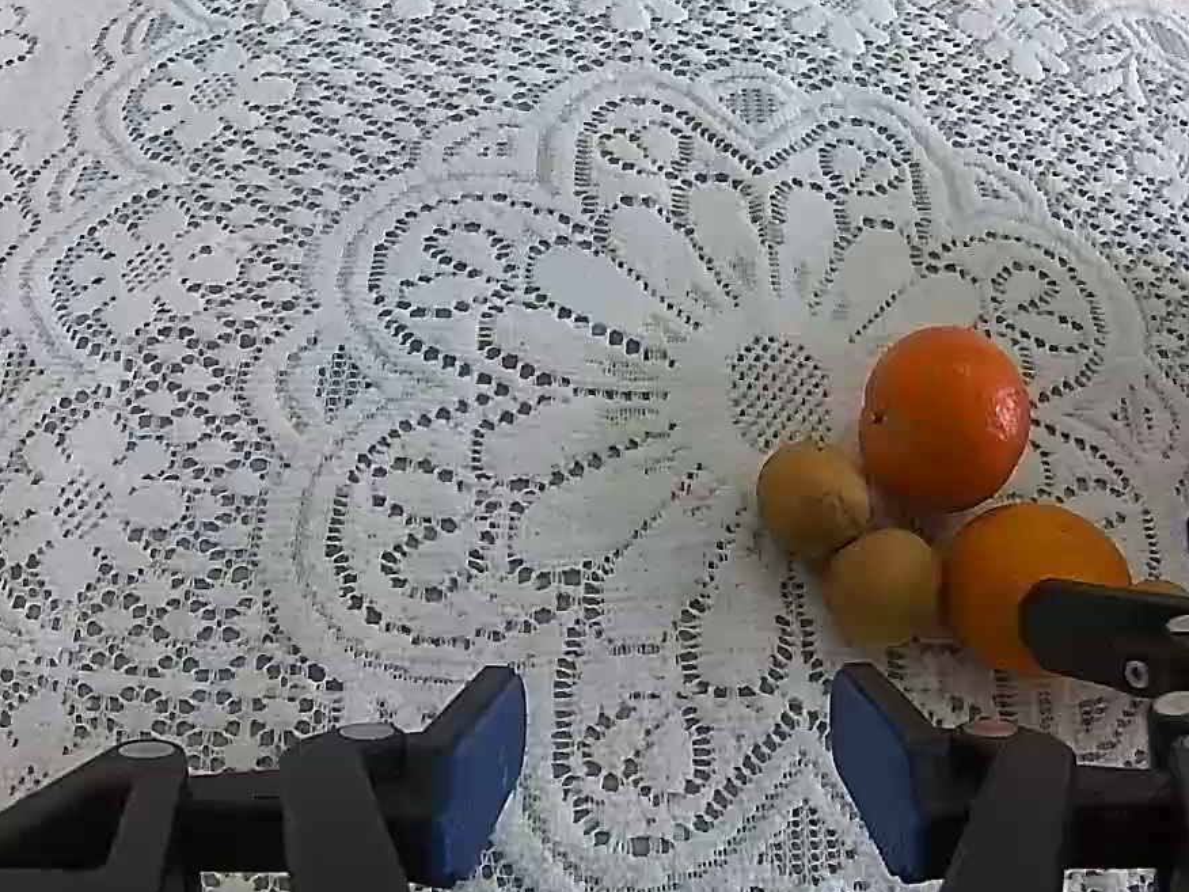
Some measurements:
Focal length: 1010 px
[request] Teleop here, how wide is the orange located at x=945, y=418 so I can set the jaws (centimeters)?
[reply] 4.0
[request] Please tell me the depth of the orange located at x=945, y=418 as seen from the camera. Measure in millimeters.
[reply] 223
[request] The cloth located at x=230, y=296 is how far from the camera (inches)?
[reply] 9.9
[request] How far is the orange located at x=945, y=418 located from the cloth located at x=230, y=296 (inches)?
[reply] 7.3
